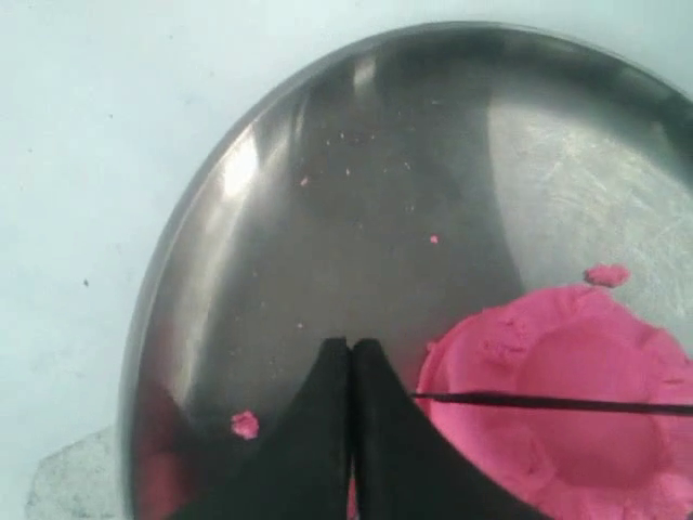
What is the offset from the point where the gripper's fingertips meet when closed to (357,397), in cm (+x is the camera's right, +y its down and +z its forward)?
(0.0, -0.5, -2.9)

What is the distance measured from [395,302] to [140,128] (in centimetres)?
9.8

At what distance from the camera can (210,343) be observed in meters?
0.15

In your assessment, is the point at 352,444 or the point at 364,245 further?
the point at 364,245

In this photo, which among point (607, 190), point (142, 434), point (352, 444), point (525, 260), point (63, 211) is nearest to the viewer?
point (352, 444)

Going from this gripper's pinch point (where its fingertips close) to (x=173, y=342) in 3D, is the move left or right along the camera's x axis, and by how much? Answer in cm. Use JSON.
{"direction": "left", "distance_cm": 4.7}

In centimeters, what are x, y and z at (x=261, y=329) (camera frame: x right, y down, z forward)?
(-2.4, 2.7, 15.4)

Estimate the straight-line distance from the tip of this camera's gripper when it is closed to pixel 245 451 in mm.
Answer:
43

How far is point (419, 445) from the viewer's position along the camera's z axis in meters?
0.08

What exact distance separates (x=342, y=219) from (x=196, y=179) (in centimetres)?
4.8

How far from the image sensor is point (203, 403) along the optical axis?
141 mm

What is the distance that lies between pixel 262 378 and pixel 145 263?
47mm

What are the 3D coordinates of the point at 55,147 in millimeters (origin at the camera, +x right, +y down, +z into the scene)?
(-87, -26, 161)

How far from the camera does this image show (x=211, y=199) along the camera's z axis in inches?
6.07

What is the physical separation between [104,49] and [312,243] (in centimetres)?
9.4

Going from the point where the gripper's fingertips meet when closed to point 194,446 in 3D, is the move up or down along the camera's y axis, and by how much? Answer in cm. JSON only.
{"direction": "down", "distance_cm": 2.2}

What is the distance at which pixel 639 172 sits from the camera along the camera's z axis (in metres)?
0.21

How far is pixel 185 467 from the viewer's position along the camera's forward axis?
134 millimetres

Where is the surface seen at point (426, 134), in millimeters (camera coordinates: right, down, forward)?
(29, -37, 194)

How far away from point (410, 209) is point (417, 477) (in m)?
0.12

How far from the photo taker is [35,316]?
0.14 metres

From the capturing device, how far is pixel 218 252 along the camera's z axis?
0.15m

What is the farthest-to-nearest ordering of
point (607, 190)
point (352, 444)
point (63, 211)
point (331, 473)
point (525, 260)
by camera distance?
point (607, 190)
point (525, 260)
point (63, 211)
point (352, 444)
point (331, 473)

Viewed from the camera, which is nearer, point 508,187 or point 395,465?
point 395,465

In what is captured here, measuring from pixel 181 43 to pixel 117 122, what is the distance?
0.04 metres

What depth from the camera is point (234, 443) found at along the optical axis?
14.1cm

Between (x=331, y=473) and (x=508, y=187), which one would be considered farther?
(x=508, y=187)
